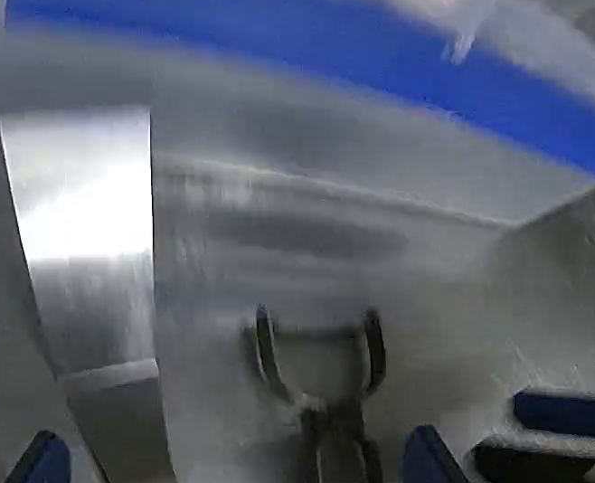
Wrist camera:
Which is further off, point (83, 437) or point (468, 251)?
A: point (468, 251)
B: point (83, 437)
A
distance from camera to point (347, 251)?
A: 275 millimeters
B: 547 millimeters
A
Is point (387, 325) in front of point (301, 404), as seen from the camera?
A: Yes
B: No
B
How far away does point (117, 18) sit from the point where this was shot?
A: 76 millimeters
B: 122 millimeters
B
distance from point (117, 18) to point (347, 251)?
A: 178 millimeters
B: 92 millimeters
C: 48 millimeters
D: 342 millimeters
A
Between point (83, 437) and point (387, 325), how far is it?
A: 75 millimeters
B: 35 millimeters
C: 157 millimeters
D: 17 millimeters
C
